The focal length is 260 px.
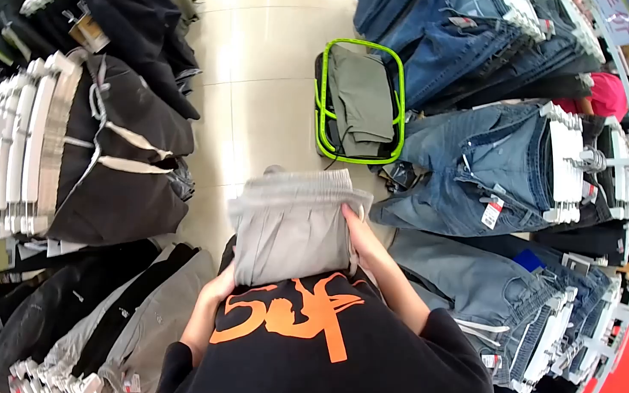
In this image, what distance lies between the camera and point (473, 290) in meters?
0.72

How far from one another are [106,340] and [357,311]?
1.785 feet

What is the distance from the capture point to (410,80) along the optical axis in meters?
1.00

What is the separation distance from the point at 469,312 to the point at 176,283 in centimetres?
98.3

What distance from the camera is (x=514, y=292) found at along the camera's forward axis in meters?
0.57

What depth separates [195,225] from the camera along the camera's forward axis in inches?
51.92

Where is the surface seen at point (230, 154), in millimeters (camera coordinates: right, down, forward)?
(-448, -234, 1362)

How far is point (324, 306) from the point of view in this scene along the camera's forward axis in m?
0.31

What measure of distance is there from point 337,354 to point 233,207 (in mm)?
229

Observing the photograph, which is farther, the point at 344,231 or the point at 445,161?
the point at 445,161

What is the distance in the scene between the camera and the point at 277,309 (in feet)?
0.97

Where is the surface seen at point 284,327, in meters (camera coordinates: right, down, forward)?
(-0.031, 0.144, 0.265)

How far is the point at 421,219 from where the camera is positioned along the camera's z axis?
932mm

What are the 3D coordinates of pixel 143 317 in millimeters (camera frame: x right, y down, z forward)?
(-402, 286, 479)

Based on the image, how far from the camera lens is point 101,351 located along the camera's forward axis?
339 mm

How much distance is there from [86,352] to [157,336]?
187 millimetres

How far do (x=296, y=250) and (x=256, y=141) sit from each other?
111.3cm

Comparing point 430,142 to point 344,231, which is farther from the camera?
point 430,142

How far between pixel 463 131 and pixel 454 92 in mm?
301

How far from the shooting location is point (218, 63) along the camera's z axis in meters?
1.34
